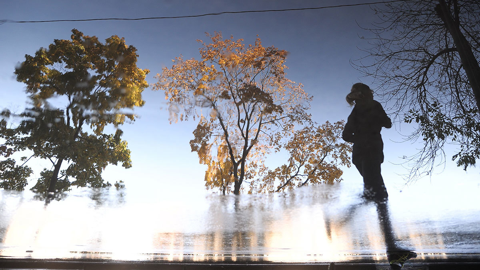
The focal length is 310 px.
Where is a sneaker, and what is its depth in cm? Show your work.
Pixel: (399, 258)
Edges: (388, 261), (416, 253)
Apparent size = √((416 − 388)² + (261 − 253)²) = 29 px
Physical size ≈ 27.0 cm
Depth = focal length × physical size / apparent size = 310 × 27.0 / 29 = 288.6 cm
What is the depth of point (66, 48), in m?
1.806
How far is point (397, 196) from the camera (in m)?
1.844
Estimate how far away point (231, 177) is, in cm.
177.6
